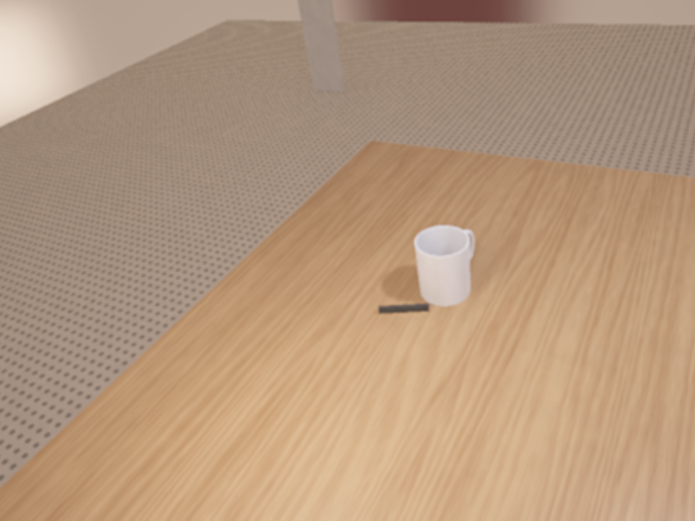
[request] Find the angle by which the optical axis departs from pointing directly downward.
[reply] 54 deg
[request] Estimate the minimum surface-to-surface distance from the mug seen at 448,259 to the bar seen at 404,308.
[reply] 13 millimetres
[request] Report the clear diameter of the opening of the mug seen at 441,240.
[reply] 91 millimetres
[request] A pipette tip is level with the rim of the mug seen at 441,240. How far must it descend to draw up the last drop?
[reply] 109 millimetres
